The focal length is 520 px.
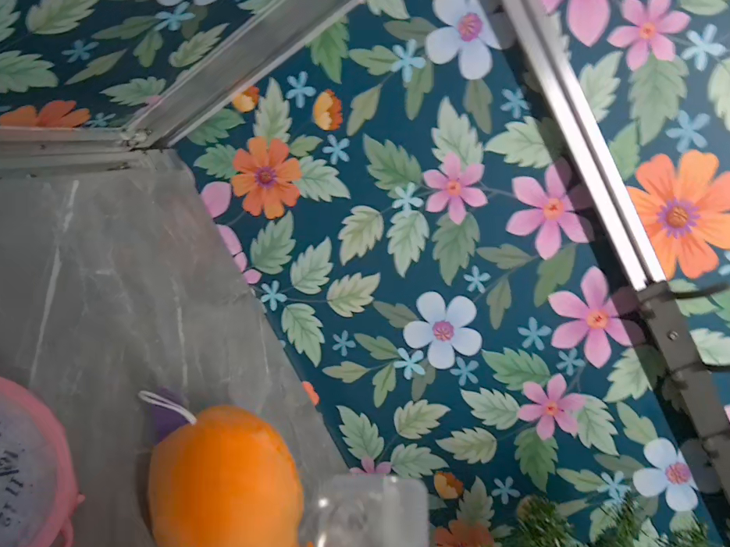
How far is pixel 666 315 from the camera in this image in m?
0.500

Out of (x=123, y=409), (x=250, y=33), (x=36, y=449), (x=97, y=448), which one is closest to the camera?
(x=36, y=449)

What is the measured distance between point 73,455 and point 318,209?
1.128 feet

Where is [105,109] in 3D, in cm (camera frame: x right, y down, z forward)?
(-25.5, -15.1, 53.1)

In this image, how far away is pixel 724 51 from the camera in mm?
475

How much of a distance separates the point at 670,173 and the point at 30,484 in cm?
56.4

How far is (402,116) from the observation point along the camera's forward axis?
1.848 feet

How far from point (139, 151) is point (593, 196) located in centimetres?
46.4

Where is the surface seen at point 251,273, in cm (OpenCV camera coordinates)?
(-13.8, 0.1, 64.4)

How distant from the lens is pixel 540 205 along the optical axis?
54.5 centimetres

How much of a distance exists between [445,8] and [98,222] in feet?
1.247

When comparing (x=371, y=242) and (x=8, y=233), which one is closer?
(x=8, y=233)

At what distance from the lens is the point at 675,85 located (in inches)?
19.33

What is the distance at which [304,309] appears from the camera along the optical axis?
2.090 ft

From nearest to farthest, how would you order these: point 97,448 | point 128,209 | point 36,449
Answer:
1. point 36,449
2. point 97,448
3. point 128,209

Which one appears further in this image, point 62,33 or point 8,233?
point 62,33

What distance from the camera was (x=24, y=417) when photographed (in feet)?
0.984

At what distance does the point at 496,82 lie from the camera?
533 millimetres

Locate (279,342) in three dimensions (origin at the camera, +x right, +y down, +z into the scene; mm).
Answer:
(-102, 77, 622)

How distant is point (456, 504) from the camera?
25.36 inches

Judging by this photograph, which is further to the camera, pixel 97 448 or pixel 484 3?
pixel 484 3

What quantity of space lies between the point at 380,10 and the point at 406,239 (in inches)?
8.85

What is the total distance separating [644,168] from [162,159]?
1.643 feet
